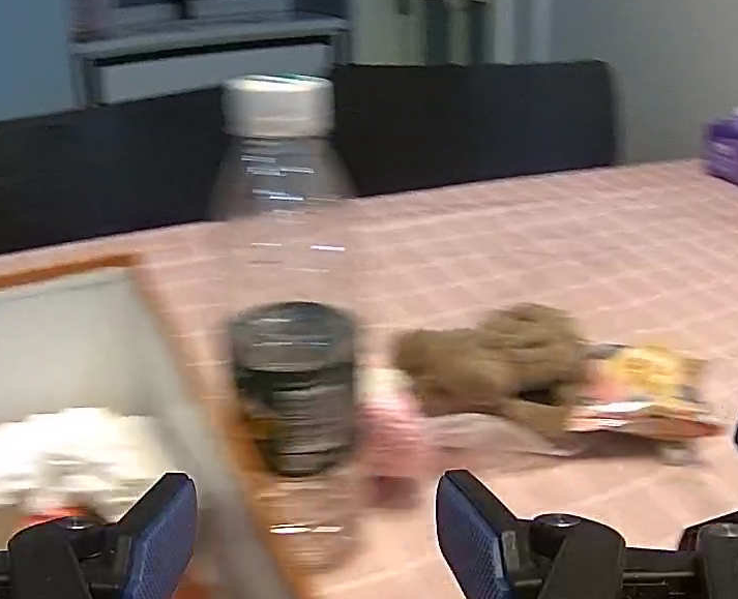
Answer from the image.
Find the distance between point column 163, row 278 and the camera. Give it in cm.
66.2 centimetres.
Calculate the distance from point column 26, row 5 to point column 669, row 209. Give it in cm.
160.3 centimetres.
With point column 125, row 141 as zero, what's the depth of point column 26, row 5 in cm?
91.8 centimetres.
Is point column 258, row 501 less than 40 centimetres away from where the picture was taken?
Yes.
